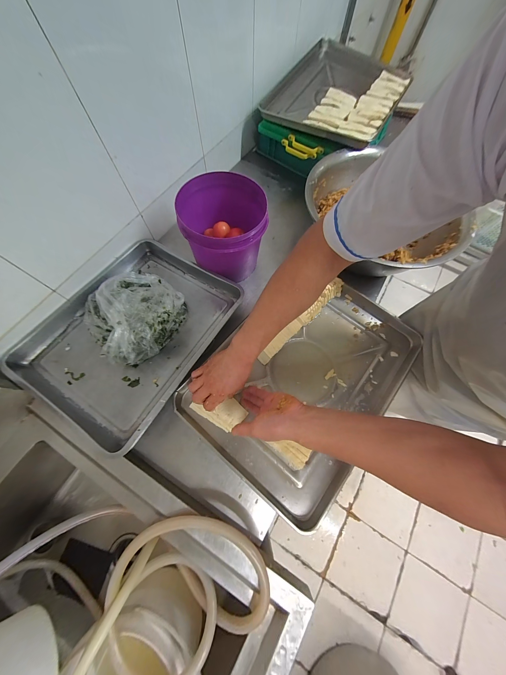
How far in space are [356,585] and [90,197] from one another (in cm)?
177.7

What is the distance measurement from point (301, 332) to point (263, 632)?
0.611m

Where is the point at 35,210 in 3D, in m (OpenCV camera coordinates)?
(-0.464, -0.270, 0.459)

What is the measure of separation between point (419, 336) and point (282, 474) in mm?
496

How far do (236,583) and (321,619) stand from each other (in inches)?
38.55

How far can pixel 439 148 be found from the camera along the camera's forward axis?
0.673 ft

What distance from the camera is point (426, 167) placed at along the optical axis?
0.218 m

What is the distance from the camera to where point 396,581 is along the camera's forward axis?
999mm

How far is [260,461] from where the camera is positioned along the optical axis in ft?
1.652

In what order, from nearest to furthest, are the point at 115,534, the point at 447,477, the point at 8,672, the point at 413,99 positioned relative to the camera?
the point at 447,477
the point at 8,672
the point at 115,534
the point at 413,99

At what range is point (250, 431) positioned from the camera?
0.390 m

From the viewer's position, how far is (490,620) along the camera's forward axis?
37.38 inches

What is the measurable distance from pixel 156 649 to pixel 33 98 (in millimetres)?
1003

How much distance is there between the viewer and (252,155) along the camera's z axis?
0.912 metres

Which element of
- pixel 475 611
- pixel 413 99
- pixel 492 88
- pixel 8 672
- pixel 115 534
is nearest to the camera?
pixel 492 88

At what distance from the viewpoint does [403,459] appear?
0.284m

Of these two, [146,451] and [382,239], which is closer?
[382,239]

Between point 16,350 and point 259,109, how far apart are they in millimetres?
1055

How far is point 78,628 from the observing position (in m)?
0.540

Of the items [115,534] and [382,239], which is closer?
[382,239]

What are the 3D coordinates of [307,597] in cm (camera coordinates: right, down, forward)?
(10.3, 49.2, 40.9)

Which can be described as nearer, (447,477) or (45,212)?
(447,477)

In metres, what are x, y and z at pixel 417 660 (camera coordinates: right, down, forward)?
(0.685, 1.347, 0.900)
